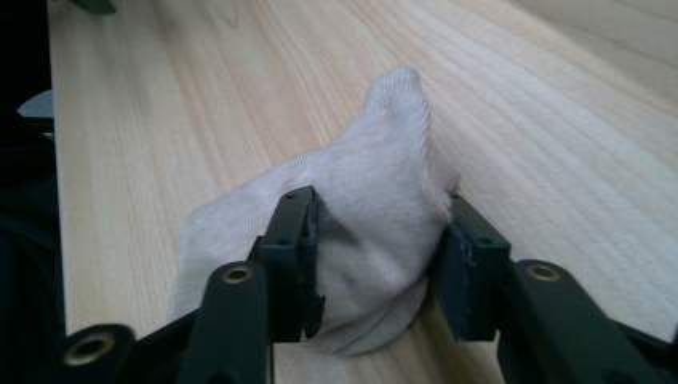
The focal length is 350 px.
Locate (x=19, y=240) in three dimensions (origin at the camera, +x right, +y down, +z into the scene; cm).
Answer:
(-20.9, 3.2, 22.6)

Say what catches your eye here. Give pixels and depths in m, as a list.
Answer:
- sock (360, 216): 0.086 m

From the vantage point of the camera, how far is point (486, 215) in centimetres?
10.9

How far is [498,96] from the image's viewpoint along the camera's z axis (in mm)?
123

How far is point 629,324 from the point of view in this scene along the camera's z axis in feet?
0.287

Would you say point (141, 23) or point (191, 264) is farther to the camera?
point (141, 23)

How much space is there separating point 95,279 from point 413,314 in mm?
140

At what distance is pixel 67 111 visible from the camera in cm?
21.2

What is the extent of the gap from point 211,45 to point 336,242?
15.4 centimetres

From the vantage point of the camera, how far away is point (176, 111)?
0.178 metres

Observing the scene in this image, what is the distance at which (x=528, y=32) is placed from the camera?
5.10 inches

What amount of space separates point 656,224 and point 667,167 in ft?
0.059

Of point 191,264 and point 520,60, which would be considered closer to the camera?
point 191,264

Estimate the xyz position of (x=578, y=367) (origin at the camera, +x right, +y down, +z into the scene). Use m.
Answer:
(0.031, 0.023, 0.045)

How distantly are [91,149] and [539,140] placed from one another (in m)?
0.214

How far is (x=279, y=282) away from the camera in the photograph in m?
0.068

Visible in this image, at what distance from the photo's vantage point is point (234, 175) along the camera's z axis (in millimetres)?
148

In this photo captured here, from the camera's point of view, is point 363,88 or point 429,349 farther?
point 363,88
